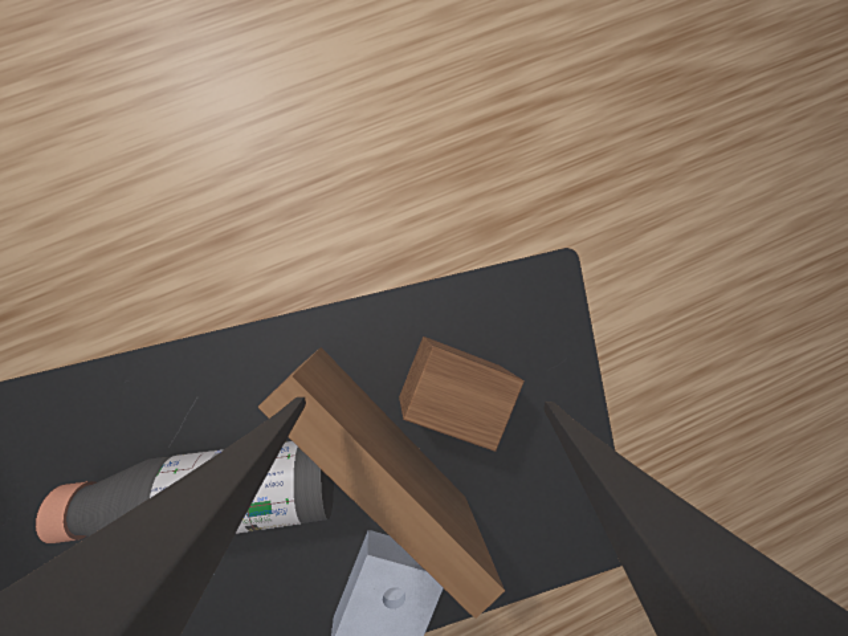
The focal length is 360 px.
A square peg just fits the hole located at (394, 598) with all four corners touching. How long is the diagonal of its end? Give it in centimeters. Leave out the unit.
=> 1.5
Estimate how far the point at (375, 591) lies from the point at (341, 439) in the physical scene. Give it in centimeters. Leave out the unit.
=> 13.9
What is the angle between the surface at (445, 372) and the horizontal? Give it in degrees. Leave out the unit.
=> 0
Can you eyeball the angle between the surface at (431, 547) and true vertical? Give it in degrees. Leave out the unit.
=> 90
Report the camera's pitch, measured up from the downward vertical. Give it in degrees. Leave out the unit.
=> 8
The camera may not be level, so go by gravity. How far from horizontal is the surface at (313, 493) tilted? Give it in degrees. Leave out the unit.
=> 8
